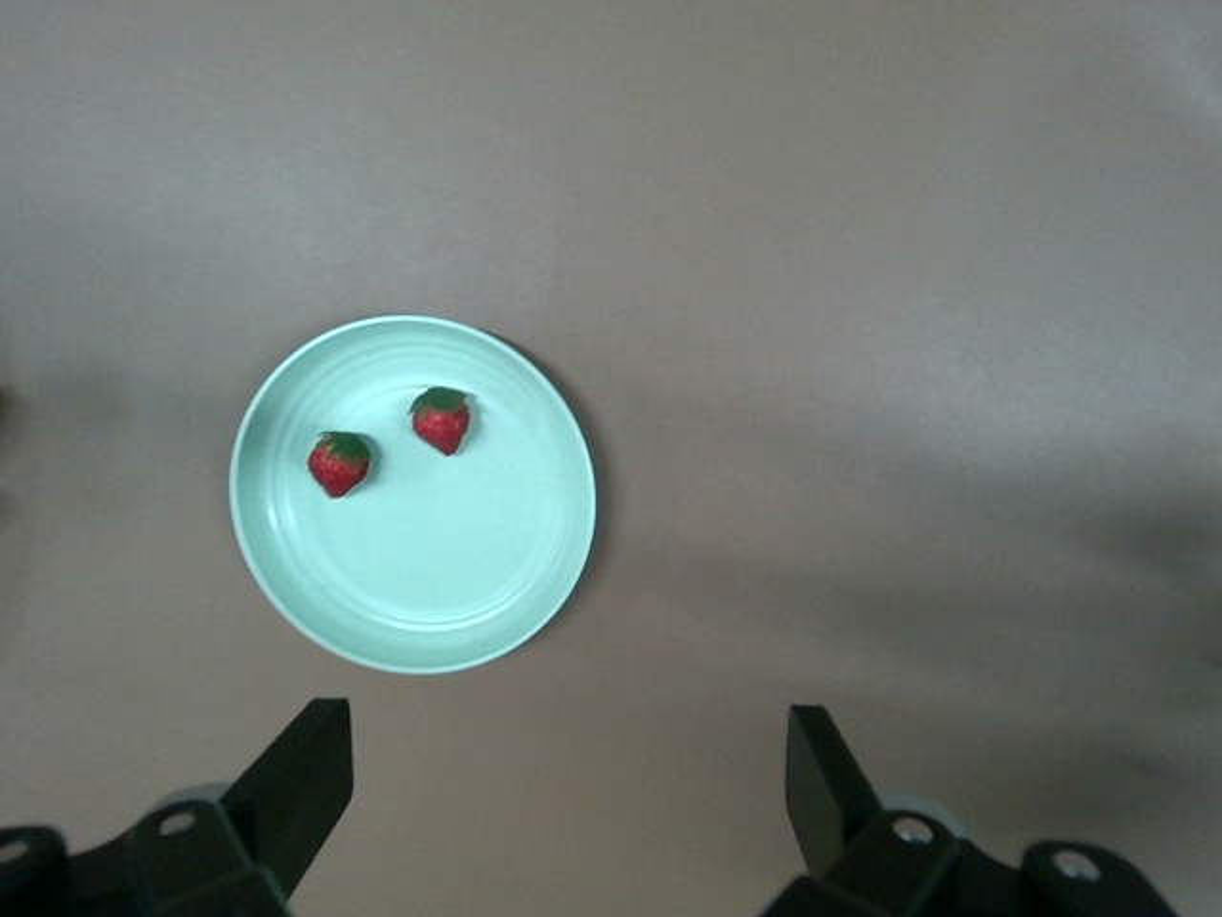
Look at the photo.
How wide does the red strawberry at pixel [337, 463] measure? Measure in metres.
Close to 0.031 metres.

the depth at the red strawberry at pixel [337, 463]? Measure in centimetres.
Estimated at 39.3 centimetres.

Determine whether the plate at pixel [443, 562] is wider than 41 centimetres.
No.

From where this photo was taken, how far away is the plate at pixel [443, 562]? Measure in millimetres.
Roughly 424 millimetres from the viewpoint.

